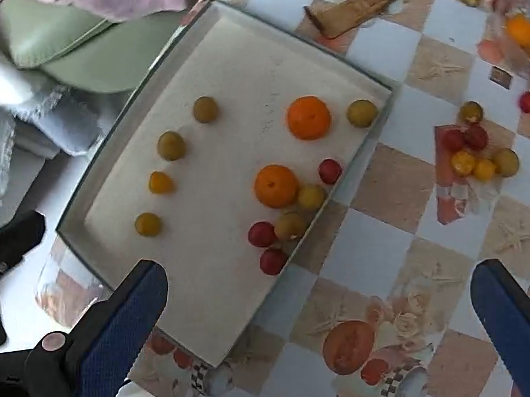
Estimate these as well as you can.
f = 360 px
Query: I want to know how far the bigger orange seen at <308, 116> is from the white tray seen at <232, 57>. No need to be exact. Tell me briefly.
Result: roughly 12 centimetres
Query: i wonder if the bigger orange seen at <308, 116> is wider than 7.3 centimetres
Result: No
Query: How far is the bigger orange seen at <308, 116> from where the picture was taken? No need to be exact. Tell me briefly.
Result: Roughly 30 centimetres.
